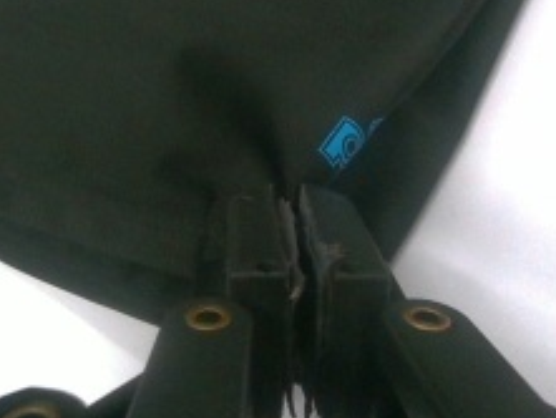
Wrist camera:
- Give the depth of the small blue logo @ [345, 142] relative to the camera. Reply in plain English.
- The camera sees the small blue logo @ [345, 142] at a depth of 151 millimetres.
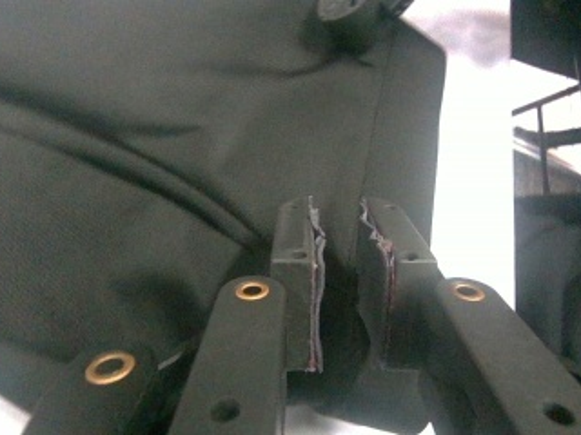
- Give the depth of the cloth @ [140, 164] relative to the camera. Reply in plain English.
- The camera sees the cloth @ [140, 164] at a depth of 124 millimetres.
